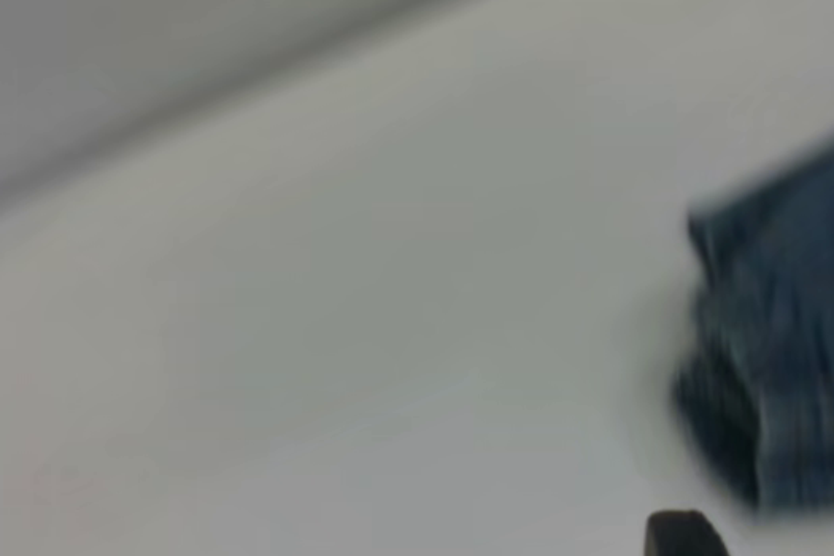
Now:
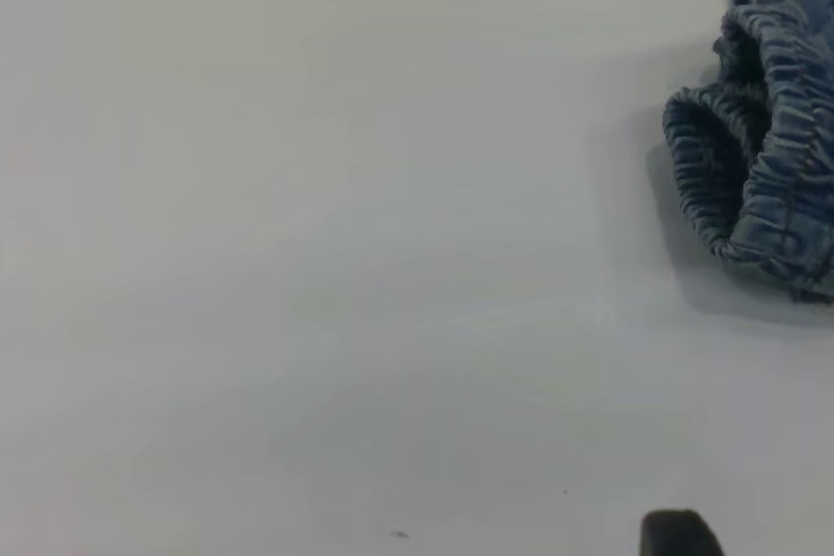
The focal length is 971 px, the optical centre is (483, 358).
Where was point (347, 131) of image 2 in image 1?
[368, 538]
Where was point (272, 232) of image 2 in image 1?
out of view
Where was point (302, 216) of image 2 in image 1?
out of view
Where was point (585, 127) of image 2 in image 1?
[563, 466]
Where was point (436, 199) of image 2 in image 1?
out of view
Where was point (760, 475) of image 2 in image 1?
out of view
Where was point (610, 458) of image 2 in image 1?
out of view
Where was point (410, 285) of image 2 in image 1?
out of view
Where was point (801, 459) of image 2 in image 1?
out of view
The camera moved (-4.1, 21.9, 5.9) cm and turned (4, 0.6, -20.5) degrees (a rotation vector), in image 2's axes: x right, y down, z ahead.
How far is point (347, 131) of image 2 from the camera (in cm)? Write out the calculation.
Match in image 1: (368, 538)
Lens distortion: small
With the camera's turn undone = (368, 538) rotated by (-4, -0.6, 20.5) degrees = (287, 553)
Shift in y = 553 - 131 = 422 px
Pixels from centre = 553 - 358 = 195 px
Depth = (focal length · move down - pixels from centre · move ahead) / shift = (971 · 21.9 - 195 · 5.9) / 422 = (21264.9 - 1150.5) / 422 = 20114.4 / 422 = 47.7 cm
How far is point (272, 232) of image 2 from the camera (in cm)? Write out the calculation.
Match in image 1: out of view, so can't triangulate
Estimated depth ≈ 45.6 cm
